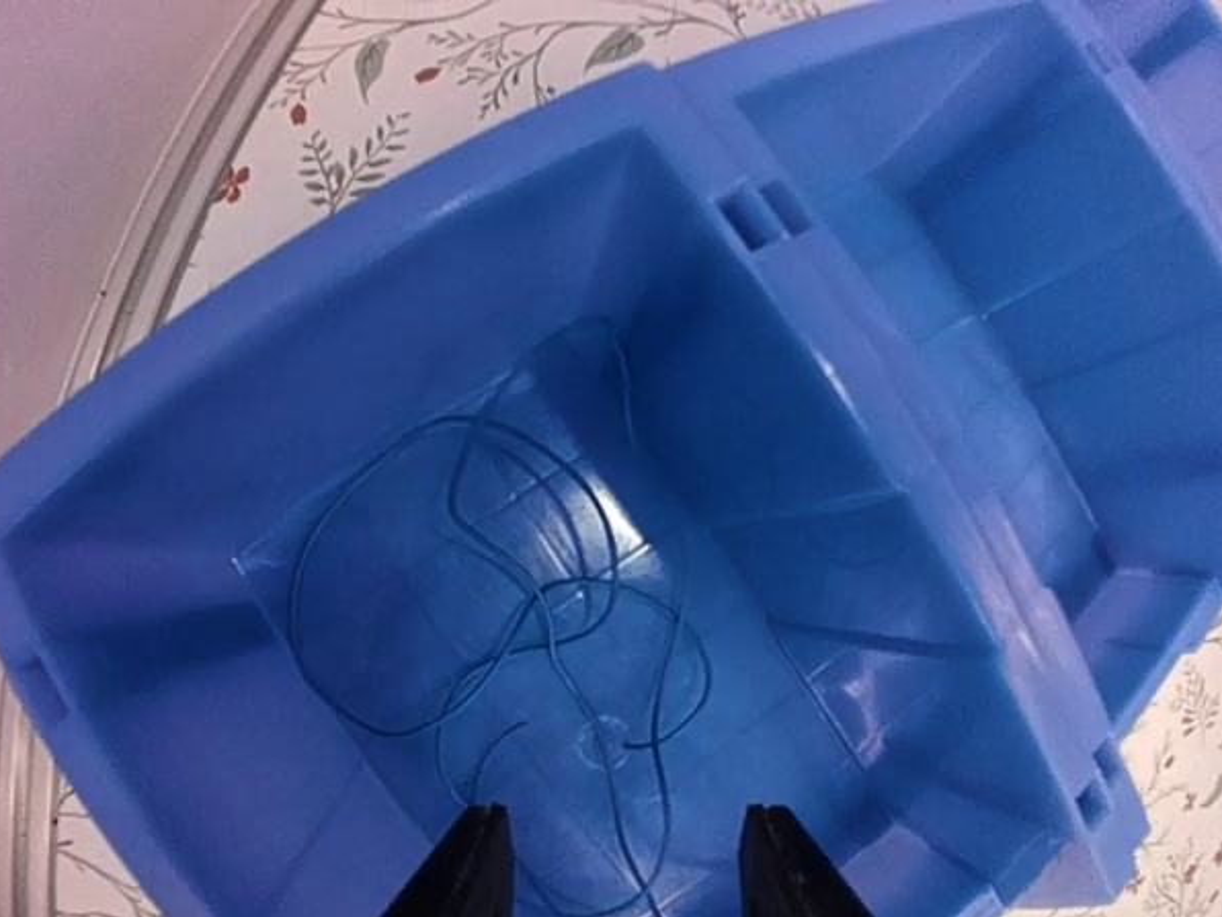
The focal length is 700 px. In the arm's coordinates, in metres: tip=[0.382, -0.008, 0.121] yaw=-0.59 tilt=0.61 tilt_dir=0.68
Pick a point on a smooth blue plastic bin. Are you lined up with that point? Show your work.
Smooth blue plastic bin: pixel (751, 431)
Spot straight below the gripper: (553, 704)
Offset right in the image ≈ 0.035 m
Offset up in the image ≈ 0.069 m
Image right, in the arm's axes = (cos(yaw), sin(yaw)) = (cos(-0.59), sin(-0.59)) = (0.831, -0.556)
Image up, in the arm's axes = (-sin(yaw), cos(yaw)) = (0.556, 0.831)
Move = offset right * image right + offset up * image up = 0.035 * (0.831, -0.556) + 0.069 * (0.556, 0.831) = (0.067, 0.038) m
New position = tip + move = (0.382, -0.008) + (0.067, 0.038) = (0.449, 0.030) m
Length of the move = sqrt(0.067^2 + 0.038^2) = 0.077 m
Lined up (within 0.02 m)? 0.077 >= 0.02, so no
